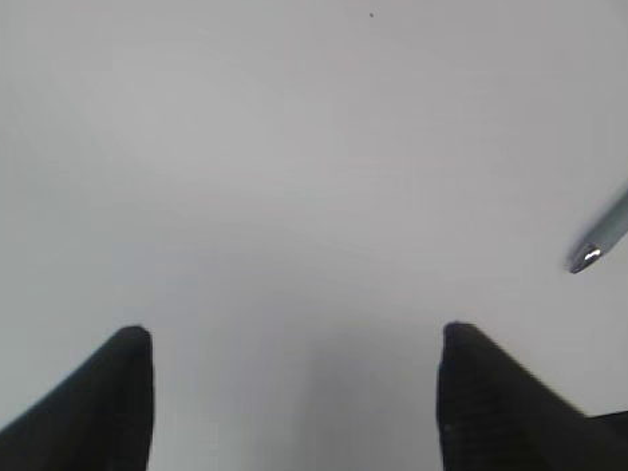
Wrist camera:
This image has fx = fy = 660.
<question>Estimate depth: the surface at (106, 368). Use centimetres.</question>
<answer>9.9 cm.</answer>
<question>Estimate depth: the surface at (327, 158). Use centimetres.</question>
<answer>33.1 cm.</answer>
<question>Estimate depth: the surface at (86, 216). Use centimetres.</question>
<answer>32.4 cm.</answer>
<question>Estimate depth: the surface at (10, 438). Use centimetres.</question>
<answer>8.1 cm.</answer>
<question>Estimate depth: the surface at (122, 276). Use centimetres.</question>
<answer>32.7 cm.</answer>
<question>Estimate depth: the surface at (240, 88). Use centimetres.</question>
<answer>32.6 cm.</answer>
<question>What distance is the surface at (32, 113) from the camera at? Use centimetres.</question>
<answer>31.9 cm, roughly.</answer>
